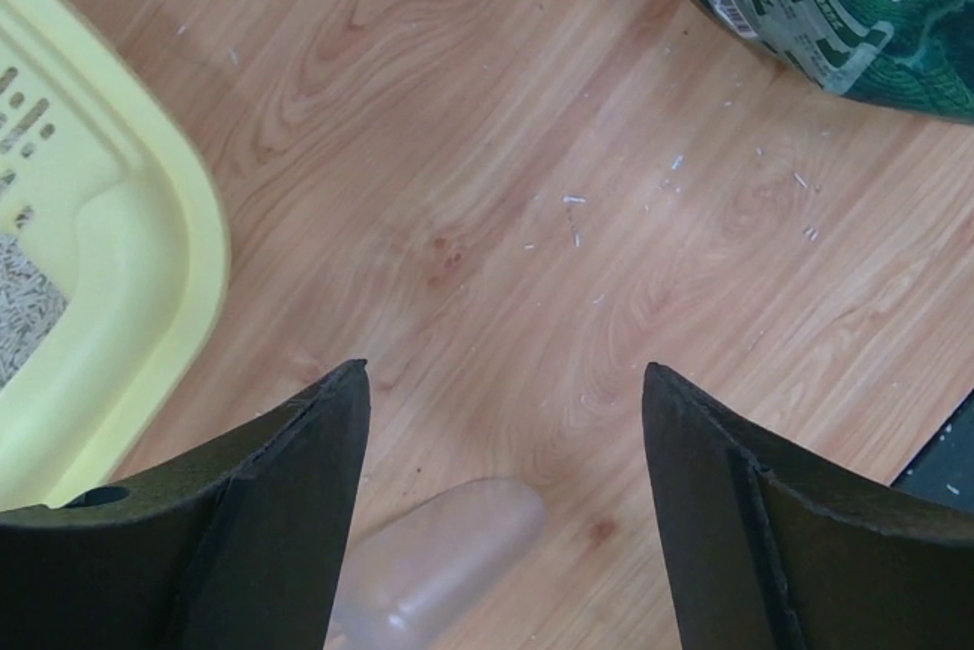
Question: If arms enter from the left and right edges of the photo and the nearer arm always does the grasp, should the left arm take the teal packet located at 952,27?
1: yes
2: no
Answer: 2

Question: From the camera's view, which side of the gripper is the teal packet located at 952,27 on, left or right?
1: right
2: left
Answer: 1

